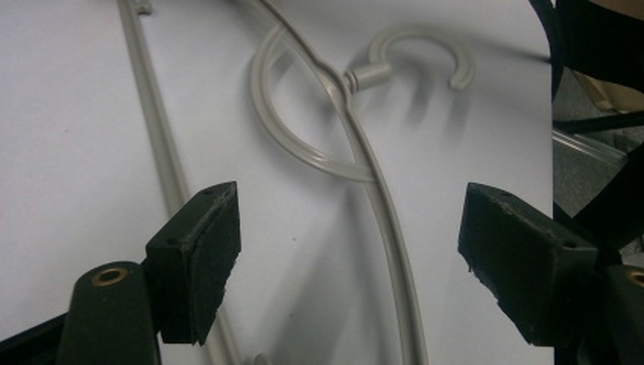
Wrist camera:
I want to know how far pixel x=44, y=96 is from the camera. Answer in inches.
6.9
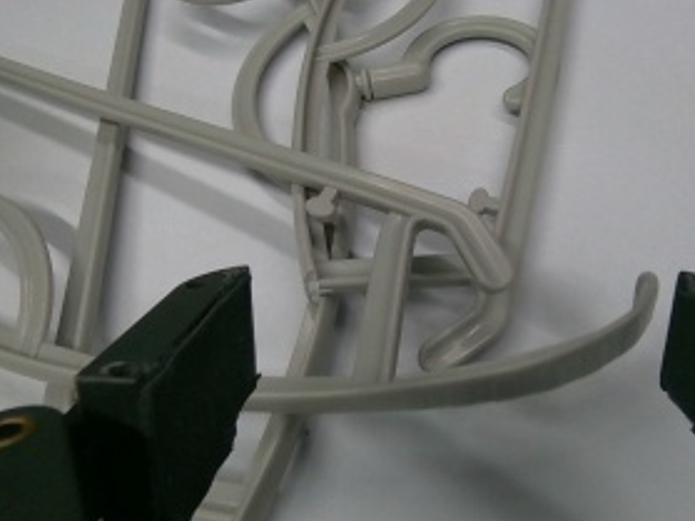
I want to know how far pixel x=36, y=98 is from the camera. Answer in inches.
10.3
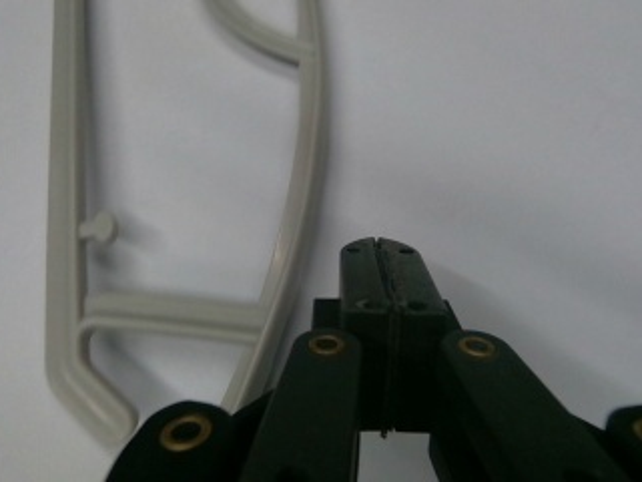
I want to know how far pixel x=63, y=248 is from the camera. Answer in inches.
5.6
